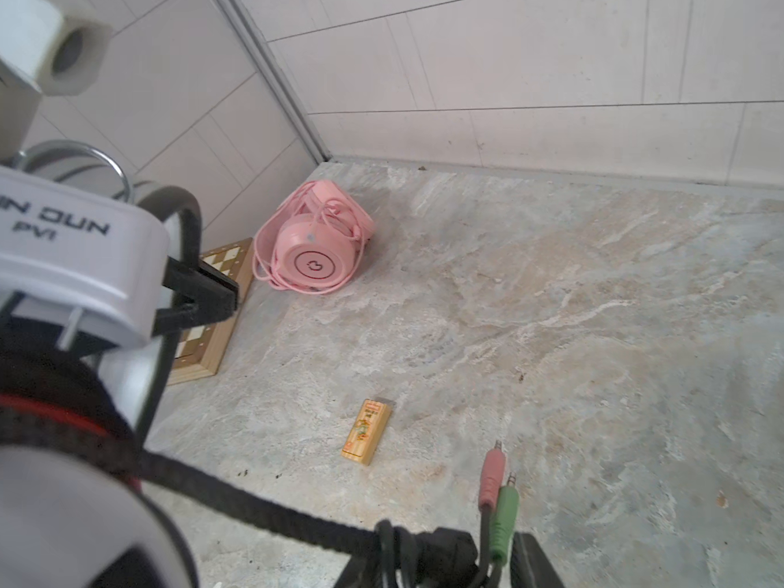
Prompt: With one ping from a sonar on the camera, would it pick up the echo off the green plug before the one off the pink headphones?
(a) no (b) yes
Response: b

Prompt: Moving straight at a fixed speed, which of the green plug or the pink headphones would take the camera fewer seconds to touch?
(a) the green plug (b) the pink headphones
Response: a

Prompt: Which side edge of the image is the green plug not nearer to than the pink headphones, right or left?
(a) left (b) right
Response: a

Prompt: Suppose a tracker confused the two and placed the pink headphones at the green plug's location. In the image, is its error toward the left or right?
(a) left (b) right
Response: b

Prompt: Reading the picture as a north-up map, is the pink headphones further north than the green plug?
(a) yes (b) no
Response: a

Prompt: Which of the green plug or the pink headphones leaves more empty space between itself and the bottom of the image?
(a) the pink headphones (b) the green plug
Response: a

